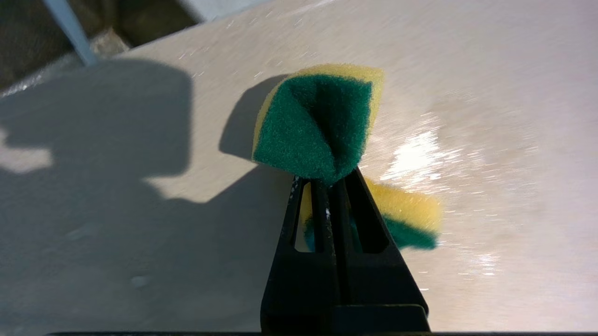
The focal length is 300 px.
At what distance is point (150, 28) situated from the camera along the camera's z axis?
1.489ft

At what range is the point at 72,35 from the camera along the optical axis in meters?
0.468
